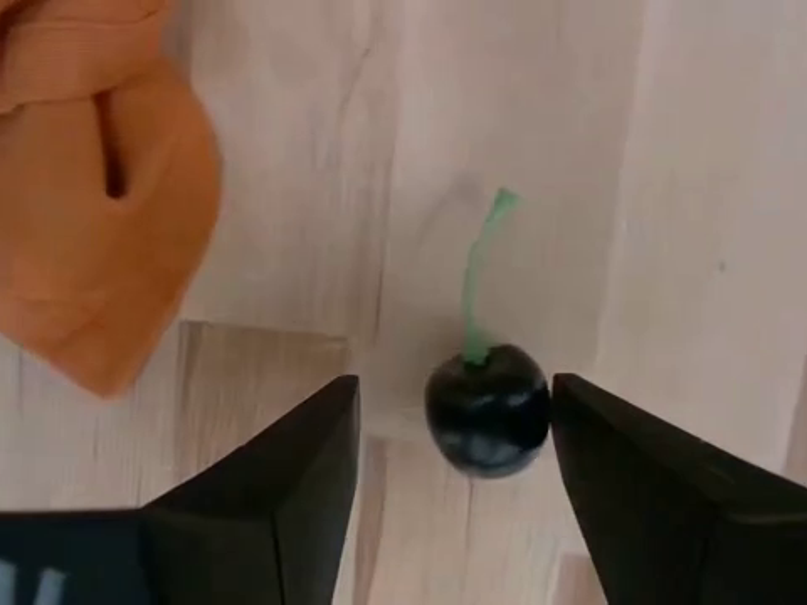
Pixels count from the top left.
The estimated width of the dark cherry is 23 millimetres.
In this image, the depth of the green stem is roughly 118 millimetres.
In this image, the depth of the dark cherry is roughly 101 millimetres.
